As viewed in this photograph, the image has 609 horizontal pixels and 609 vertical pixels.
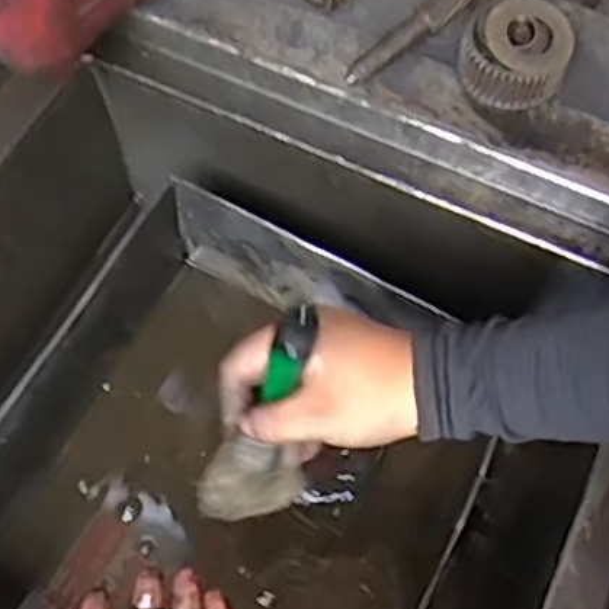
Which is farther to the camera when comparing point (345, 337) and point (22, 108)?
point (22, 108)

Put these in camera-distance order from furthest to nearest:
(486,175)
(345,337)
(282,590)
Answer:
(282,590)
(486,175)
(345,337)

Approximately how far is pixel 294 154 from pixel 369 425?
0.658ft

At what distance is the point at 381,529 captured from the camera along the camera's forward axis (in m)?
0.597

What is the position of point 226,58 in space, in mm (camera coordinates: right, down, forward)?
(-49, -153, 537)

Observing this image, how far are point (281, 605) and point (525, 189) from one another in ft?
1.015

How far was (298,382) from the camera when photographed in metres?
0.423

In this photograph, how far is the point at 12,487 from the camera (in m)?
0.568

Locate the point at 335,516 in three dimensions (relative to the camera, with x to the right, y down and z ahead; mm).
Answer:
(21, 145, 601)

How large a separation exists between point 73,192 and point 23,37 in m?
0.191

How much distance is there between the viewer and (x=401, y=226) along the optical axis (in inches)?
22.01

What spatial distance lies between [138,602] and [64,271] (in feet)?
1.026

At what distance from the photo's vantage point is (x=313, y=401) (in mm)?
416

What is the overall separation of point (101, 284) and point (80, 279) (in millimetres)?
151

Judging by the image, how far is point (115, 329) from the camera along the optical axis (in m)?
0.603

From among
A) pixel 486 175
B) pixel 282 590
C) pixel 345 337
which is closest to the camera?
pixel 345 337

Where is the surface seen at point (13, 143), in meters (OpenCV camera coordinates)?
(-0.178, -0.099, 0.533)

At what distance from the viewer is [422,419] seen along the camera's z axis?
1.382 feet

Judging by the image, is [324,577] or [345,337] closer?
[345,337]

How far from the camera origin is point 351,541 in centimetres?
59.6

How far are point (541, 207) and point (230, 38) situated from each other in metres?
0.215

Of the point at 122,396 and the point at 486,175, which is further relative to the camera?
the point at 122,396

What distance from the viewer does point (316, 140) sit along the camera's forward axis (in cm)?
55.2
